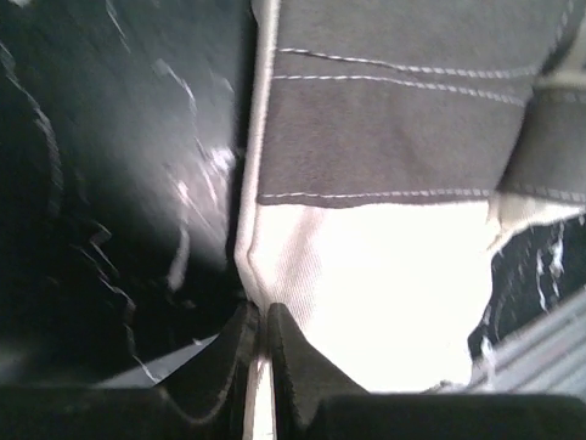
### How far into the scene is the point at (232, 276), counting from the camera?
14.2 cm

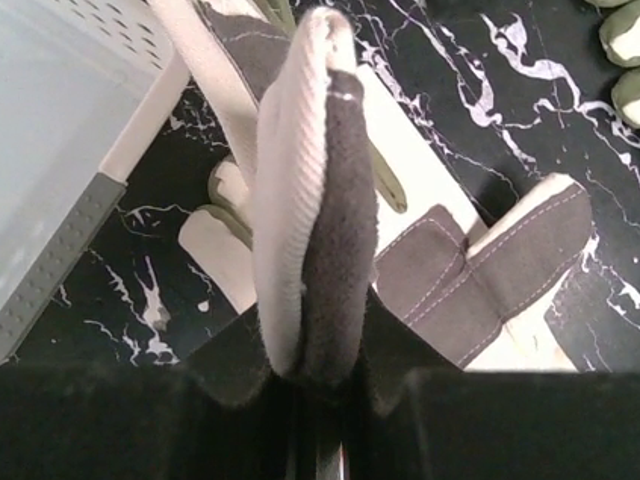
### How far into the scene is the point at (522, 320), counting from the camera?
31.9 cm

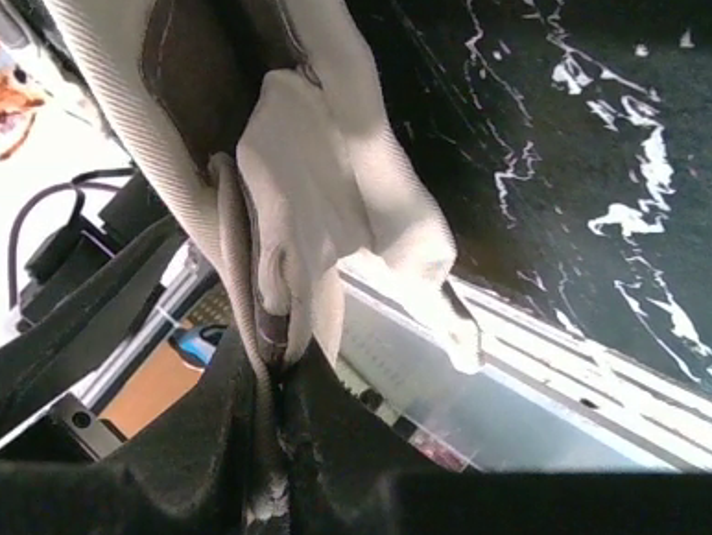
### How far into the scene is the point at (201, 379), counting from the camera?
10.7 cm

